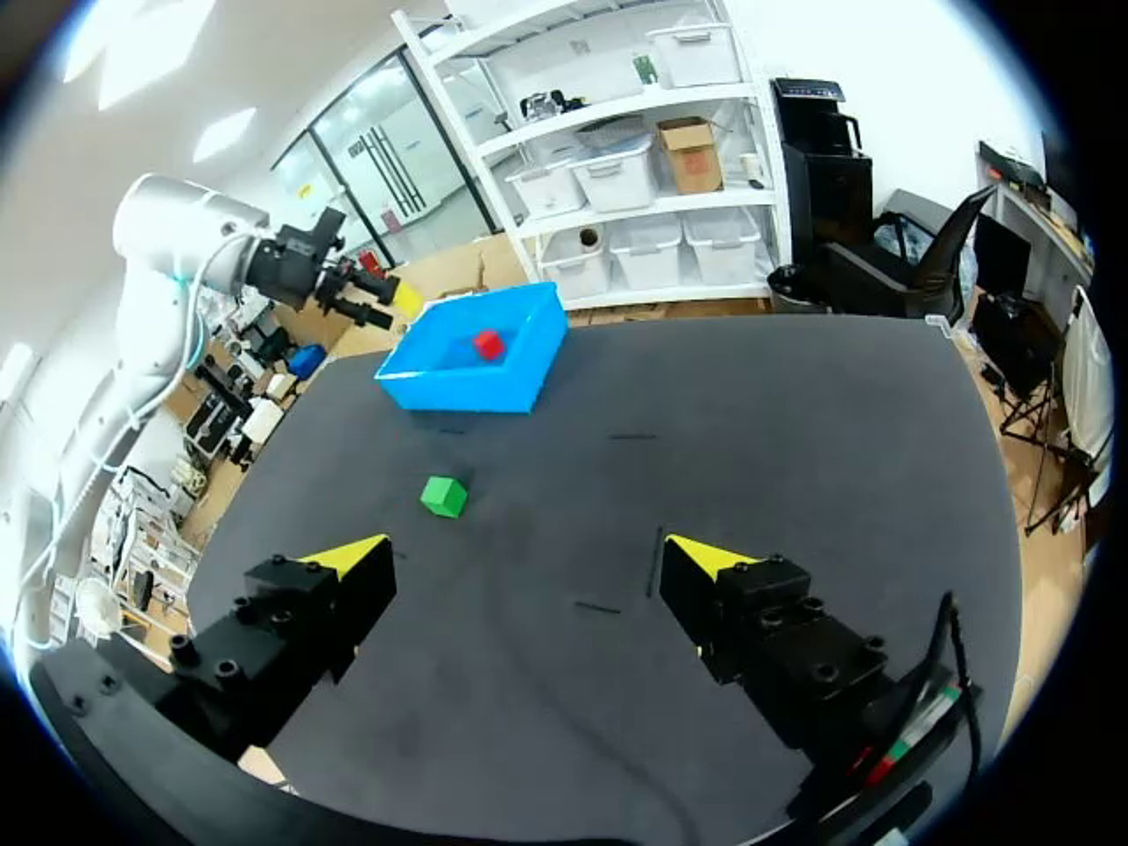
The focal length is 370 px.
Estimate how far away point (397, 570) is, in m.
0.334
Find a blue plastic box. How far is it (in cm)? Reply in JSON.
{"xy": [534, 321], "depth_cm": 41.4}
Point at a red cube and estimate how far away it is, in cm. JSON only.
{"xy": [487, 344], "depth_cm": 49.5}
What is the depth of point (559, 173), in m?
1.243
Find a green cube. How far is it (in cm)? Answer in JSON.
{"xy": [445, 494], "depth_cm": 34.4}
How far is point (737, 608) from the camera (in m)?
0.064
